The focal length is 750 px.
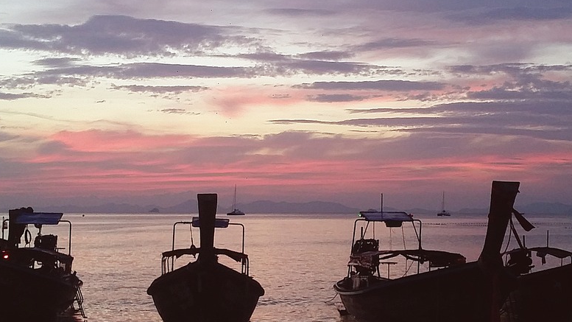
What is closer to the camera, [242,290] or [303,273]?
[242,290]

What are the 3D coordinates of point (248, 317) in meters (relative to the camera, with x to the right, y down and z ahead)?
(-1.21, 5.02, 24.17)

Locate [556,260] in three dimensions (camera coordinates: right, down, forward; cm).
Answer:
(2206, 811, 6138)

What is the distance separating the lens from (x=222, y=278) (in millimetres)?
22092

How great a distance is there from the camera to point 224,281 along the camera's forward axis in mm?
22200

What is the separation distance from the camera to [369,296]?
2289cm

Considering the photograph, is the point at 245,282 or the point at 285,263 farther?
the point at 285,263

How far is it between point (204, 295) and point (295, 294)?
15.3 metres

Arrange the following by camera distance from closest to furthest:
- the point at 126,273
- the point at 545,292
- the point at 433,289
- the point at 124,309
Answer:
the point at 433,289, the point at 545,292, the point at 124,309, the point at 126,273

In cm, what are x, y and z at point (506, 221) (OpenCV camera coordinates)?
(526, 145, 1804)

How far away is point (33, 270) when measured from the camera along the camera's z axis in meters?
23.8

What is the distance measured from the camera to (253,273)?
50.0 meters

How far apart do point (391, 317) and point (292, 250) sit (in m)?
54.7

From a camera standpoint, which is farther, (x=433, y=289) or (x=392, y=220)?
(x=392, y=220)

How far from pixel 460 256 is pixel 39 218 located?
16.0 meters

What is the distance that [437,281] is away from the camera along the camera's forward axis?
20.3 meters

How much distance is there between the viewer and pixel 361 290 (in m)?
23.3

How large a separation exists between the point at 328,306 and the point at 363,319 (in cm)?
817

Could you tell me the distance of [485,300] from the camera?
2037 cm

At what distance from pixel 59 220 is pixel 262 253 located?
41.7 metres

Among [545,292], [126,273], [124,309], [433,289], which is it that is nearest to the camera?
[433,289]

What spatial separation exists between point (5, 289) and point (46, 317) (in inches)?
115

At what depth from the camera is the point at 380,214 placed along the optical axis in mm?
28398
